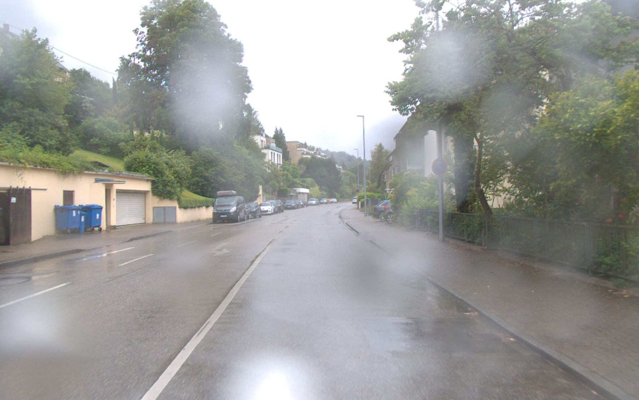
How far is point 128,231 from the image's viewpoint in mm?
30227

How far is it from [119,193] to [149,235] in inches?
332

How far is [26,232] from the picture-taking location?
25163 millimetres

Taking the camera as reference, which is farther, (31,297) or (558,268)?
(558,268)

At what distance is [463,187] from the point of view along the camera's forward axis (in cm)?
2247

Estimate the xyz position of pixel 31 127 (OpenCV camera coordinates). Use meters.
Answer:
(-14.11, -3.38, 28.28)

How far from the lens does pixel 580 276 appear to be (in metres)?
10.6

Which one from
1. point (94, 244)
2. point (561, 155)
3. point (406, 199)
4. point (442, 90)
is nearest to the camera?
point (561, 155)

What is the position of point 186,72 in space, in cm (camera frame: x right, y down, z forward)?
(-1308, -1200, 5665)

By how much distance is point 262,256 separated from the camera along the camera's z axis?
15.6 m

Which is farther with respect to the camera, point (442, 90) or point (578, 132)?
point (442, 90)

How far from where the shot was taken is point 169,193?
4098 cm

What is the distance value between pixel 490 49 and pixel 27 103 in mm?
25239

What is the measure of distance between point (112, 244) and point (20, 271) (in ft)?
29.6

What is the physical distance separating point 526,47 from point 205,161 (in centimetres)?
4680

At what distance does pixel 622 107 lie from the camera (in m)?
9.28

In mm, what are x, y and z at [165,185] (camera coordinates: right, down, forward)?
(-10973, -989, 41162)

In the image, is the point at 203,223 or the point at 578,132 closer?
the point at 578,132

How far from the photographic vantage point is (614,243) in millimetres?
9630

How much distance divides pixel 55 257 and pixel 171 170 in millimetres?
26520

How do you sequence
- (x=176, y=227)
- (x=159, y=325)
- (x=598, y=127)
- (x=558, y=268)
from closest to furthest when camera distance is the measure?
(x=159, y=325), (x=598, y=127), (x=558, y=268), (x=176, y=227)

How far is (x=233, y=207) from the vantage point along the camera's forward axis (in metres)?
43.2

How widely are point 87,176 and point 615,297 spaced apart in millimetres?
27993
